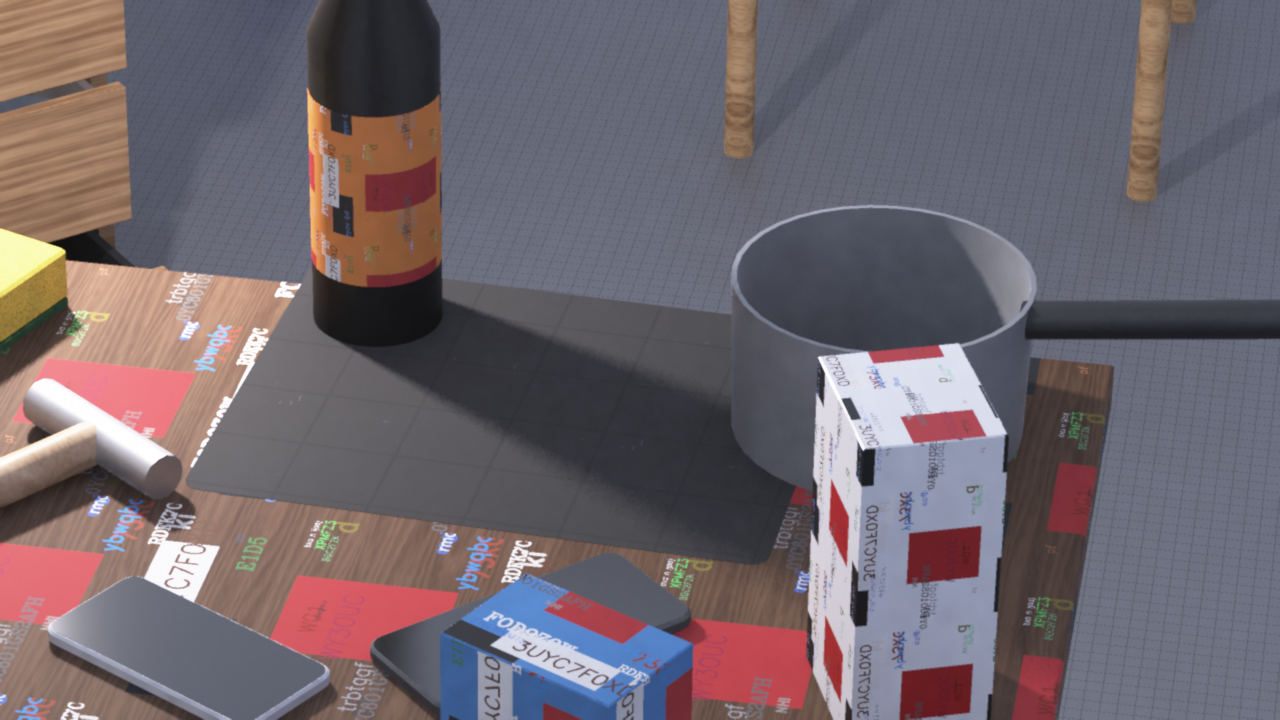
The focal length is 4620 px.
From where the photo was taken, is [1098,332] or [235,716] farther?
[1098,332]

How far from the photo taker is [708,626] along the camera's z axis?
2440 mm

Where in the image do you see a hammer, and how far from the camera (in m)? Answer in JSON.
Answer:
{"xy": [82, 448], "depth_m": 2.547}

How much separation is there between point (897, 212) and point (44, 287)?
49.9 cm

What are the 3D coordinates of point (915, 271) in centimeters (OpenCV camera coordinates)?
(15.8, -5.1, 265.8)

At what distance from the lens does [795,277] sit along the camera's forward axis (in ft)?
8.69

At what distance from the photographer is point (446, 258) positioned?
13.664ft

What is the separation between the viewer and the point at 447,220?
4226 millimetres

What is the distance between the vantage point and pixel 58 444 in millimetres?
2541

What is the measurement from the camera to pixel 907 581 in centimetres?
229.2

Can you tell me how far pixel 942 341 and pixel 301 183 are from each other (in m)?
1.69

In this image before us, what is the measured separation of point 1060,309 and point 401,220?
0.39 meters

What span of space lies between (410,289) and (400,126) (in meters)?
0.11

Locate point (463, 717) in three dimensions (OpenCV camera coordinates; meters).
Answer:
(-0.082, 0.167, 2.153)

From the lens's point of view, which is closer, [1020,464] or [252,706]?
[252,706]

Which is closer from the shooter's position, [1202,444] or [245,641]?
[245,641]

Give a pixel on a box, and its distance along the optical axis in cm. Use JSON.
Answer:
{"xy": [905, 536], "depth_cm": 227.8}

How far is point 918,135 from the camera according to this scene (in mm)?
4384

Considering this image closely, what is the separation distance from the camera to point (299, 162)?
4319mm
